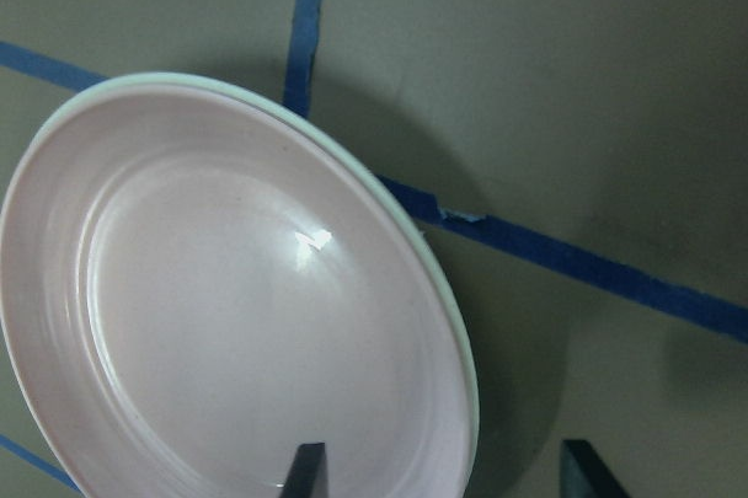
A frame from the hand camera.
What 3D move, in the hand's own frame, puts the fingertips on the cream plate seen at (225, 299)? The cream plate seen at (225, 299) is 8.0 cm to the left, 3.7 cm up and 6.7 cm forward.
